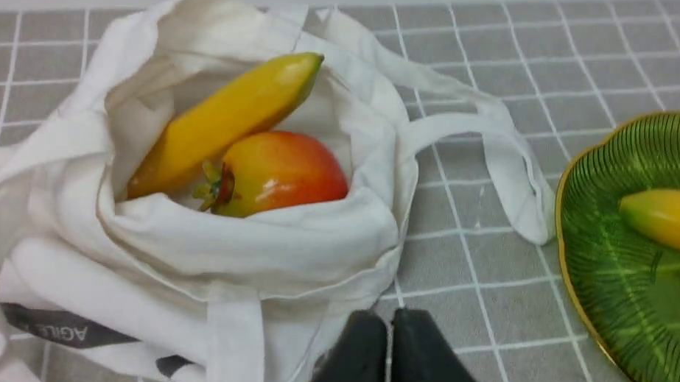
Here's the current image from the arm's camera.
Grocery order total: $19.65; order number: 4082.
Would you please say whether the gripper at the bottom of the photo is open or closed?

The gripper looks closed, with its fingers together.

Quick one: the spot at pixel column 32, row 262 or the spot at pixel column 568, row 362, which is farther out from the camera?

The spot at pixel column 568, row 362.

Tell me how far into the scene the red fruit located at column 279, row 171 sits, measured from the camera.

~35.3 cm.

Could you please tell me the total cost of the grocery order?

$19.65

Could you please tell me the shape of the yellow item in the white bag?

It is long and tapers toward its tip.

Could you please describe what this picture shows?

A white cloth bag holding a long yellow item and a red and yellow fruit sits on a grey tiled surface, with a green dish holding another yellow item on the right and a dark gripper at the bottom edge.

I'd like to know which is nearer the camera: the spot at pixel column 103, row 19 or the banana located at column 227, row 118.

The banana located at column 227, row 118.

